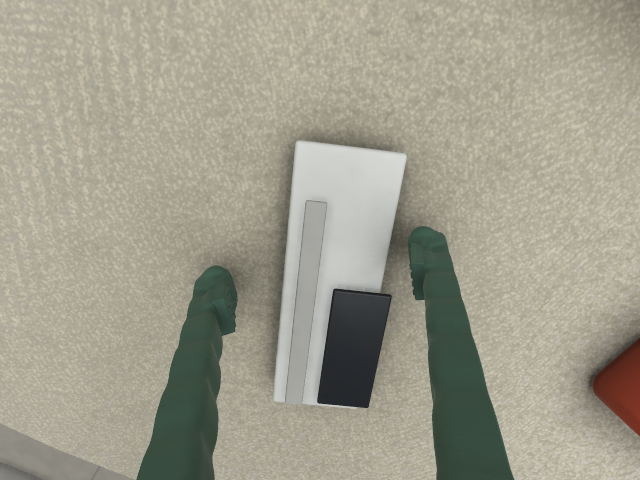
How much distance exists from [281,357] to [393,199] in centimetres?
11.3

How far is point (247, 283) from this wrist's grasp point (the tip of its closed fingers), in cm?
5.0

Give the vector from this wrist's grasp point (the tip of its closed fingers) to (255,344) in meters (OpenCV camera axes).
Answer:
(-0.043, 0.055, 0.031)

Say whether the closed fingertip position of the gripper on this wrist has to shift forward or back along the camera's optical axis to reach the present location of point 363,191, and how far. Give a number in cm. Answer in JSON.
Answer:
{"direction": "back", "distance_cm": 1.8}

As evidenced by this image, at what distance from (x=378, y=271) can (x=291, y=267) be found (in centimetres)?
4.7

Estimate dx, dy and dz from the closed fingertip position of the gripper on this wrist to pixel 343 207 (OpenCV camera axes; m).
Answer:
(0.012, -0.031, -0.016)

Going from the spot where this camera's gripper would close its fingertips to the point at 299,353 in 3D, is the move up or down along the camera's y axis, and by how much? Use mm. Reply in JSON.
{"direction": "down", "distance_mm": 53}

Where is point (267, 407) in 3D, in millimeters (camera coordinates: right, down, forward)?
(-37, 119, 220)

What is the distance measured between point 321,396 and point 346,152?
0.145m

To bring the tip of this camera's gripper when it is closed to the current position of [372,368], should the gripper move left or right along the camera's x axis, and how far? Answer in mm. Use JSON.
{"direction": "right", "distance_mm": 31}

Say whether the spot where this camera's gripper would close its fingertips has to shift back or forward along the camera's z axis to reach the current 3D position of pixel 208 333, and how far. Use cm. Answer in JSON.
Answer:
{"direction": "back", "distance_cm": 5.7}

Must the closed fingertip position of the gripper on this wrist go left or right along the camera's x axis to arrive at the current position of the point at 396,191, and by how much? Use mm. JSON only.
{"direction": "right", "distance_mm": 38}

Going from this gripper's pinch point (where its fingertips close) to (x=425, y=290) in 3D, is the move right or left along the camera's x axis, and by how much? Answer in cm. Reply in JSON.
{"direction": "right", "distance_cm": 3.9}

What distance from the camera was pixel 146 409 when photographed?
221 mm

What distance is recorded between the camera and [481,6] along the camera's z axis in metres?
0.146

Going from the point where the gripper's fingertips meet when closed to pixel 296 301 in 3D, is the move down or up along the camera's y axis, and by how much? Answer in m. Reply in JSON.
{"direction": "down", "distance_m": 0.020}

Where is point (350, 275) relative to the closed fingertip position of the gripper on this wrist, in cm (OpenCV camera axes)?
(1.7, 0.5, -0.4)

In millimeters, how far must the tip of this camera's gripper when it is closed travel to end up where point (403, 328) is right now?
74

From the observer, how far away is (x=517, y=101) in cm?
15.8

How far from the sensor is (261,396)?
0.712ft
